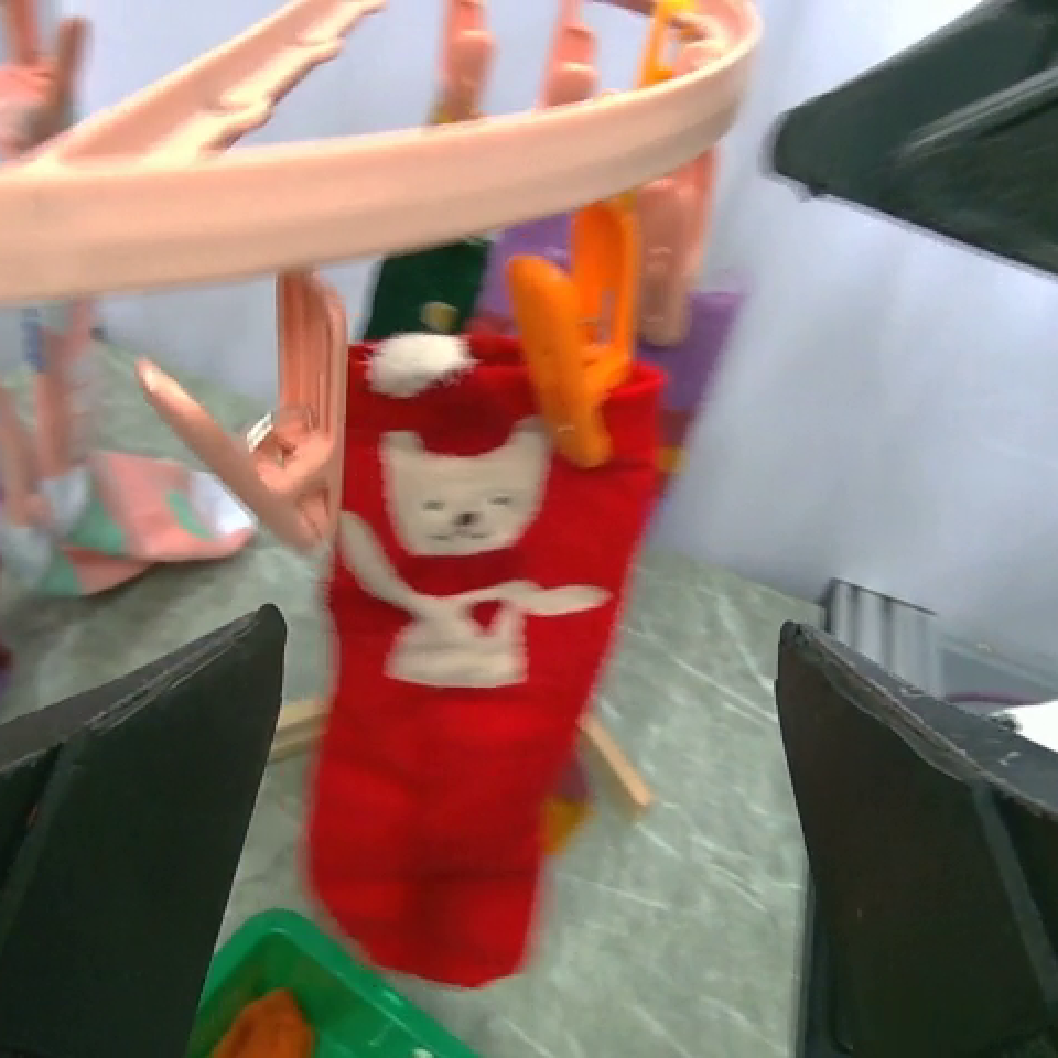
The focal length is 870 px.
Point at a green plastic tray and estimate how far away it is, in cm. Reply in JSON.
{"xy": [362, 1019], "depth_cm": 38.3}
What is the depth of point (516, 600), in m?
0.228
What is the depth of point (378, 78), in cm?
60.6
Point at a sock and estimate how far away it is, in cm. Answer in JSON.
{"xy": [486, 552], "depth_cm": 21.8}
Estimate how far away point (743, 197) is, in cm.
58.7
